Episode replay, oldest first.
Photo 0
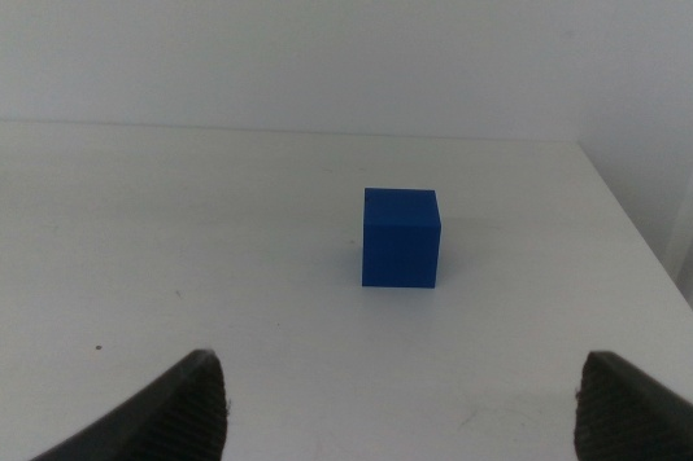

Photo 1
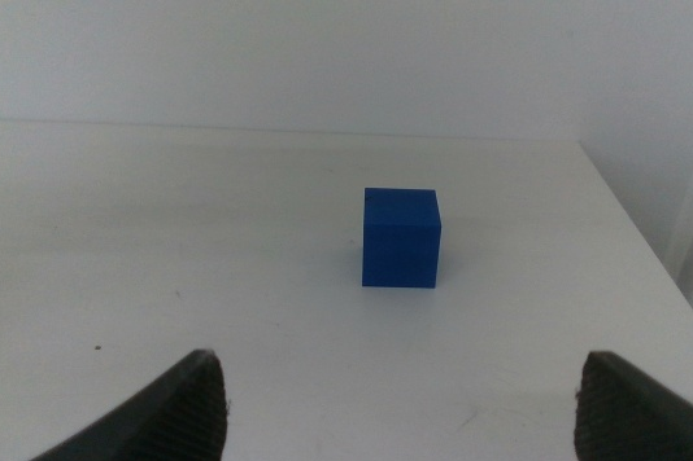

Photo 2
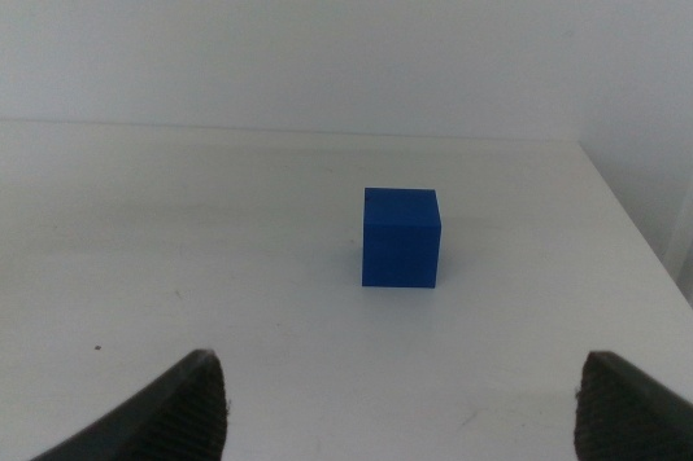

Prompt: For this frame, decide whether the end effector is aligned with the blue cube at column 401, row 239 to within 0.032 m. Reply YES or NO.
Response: NO

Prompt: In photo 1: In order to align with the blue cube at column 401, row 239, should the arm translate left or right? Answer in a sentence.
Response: In the photo, the blue cube at column 401, row 239 is found to the right of the gripper.

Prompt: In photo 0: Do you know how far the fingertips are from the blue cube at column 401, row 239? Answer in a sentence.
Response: The separation between the fingertips and the blue cube at column 401, row 239 measures 0.263 m.

